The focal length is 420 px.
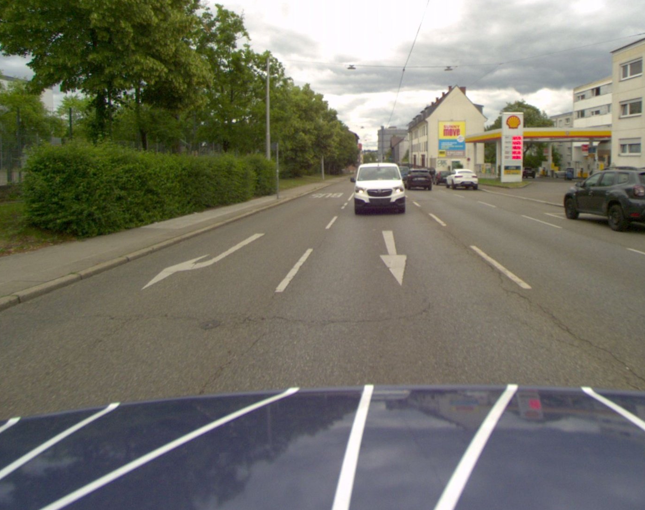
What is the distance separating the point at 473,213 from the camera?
15.2m

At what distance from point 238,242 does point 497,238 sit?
6.26m

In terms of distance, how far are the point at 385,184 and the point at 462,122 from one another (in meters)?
64.9

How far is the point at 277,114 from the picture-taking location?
28506 millimetres

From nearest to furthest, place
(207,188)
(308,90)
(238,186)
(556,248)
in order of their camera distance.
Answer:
(556,248) → (207,188) → (238,186) → (308,90)

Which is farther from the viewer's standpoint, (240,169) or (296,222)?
(240,169)

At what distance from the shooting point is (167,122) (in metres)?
22.2

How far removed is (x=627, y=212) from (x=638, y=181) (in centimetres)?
81

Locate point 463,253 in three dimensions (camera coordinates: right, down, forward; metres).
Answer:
(2.85, -0.04, 8.36)

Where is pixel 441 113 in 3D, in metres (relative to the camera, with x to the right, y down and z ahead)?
(21.89, -25.56, 72.28)

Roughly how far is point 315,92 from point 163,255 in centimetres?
4268

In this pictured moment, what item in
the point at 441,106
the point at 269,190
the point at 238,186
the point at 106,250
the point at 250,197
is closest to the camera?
the point at 106,250

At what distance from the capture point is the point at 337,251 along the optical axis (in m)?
8.96

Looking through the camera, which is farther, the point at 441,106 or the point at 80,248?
the point at 441,106

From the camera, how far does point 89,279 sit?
7.24 meters

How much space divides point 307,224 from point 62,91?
1154 centimetres

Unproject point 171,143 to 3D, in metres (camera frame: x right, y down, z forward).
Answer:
(-7.94, -6.05, 22.96)

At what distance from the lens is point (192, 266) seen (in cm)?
822

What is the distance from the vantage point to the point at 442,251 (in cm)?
858

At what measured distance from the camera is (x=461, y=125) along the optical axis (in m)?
72.3

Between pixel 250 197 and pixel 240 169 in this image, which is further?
pixel 250 197

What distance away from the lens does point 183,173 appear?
1417 centimetres

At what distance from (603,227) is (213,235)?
36.6 ft
